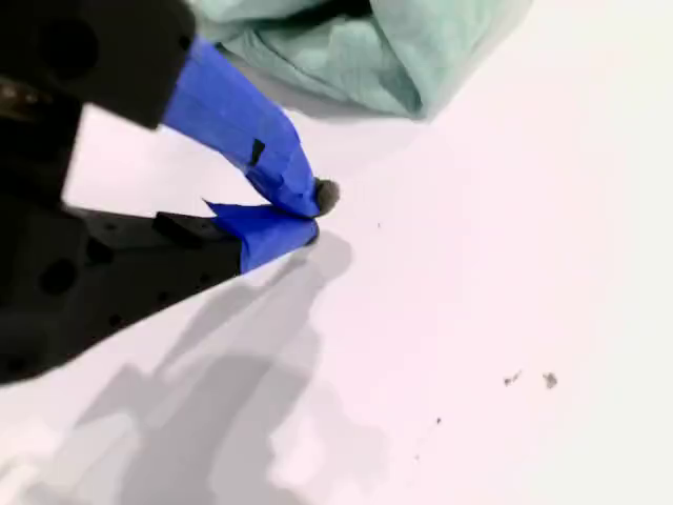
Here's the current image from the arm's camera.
(1) Check the photo: how much farther is point 472,301 than point 598,450? (Unit: mm)
Solution: 31
(2) closer to camera: point 381,196 or point 590,303?
Solution: point 590,303
(3) How far away from the viewer does point 524,271 sit? (Unit: mm)
Solution: 140
(4) So how far away from us is point 392,360 in this picture? (Unit: mm)
Solution: 132
(5) what depth is point 620,284 at
(Unit: mm)
Solution: 129
(6) how far away is point 392,360 from point 590,303
(Unit: mm)
Solution: 58
